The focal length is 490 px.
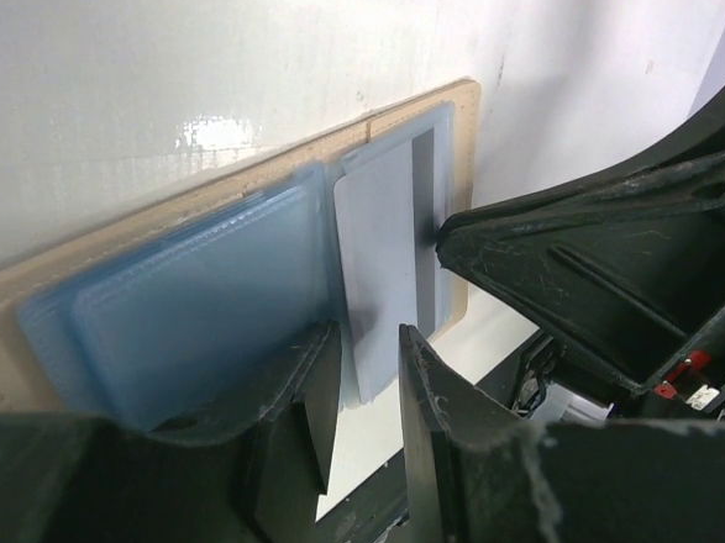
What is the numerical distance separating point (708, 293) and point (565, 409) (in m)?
0.518

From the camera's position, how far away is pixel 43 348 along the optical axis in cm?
8.9

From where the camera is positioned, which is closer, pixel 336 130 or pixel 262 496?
pixel 262 496

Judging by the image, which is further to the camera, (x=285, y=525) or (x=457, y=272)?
(x=457, y=272)

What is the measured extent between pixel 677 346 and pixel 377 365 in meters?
0.102

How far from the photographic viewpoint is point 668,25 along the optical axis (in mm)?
336

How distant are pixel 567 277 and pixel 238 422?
116 mm

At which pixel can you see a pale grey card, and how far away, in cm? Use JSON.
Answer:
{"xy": [377, 246], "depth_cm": 15.6}

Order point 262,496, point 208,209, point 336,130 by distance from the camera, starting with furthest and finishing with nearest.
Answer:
point 336,130 > point 208,209 > point 262,496

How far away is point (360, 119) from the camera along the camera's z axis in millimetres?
132

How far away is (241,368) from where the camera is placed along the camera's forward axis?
131 millimetres

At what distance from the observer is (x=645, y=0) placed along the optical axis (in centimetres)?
27.7

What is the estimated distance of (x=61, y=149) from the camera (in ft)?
0.265

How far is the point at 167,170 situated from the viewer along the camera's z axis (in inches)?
3.78

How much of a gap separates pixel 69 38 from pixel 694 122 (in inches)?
7.26

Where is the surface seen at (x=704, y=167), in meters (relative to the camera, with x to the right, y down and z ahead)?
(0.102, -0.031, 0.139)

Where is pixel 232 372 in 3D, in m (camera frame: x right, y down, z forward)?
(-0.034, 0.027, 0.129)

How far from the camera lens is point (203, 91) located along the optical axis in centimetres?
9.5
